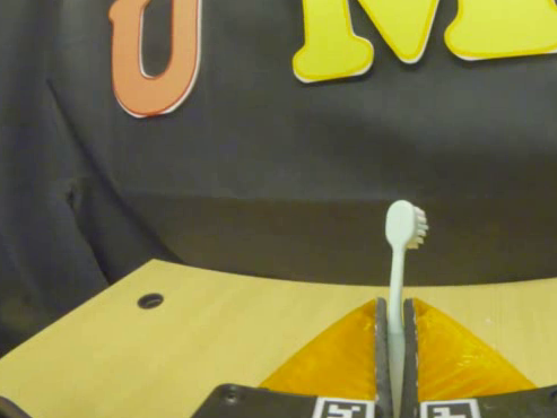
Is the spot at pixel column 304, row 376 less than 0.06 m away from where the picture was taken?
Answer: nope
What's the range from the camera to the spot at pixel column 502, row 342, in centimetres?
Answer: around 34.4 cm
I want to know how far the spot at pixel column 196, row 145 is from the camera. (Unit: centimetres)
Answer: around 55.8 cm
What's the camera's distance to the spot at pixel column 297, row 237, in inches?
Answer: around 21.4 in
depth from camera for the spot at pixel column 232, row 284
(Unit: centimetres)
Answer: around 64.3 cm
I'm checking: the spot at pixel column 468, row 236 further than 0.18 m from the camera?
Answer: yep
